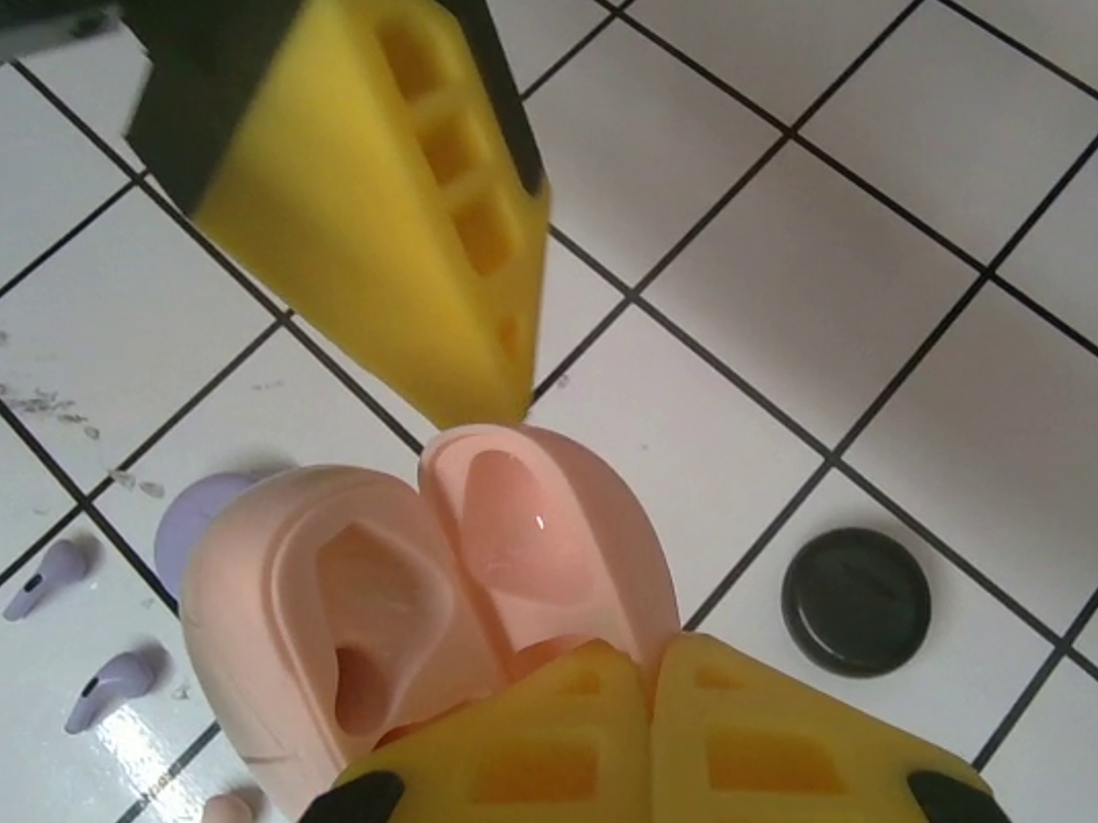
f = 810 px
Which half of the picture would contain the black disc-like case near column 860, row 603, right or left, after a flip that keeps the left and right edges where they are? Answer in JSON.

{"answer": "right"}

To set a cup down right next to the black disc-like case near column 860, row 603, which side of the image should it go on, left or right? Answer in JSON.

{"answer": "right"}

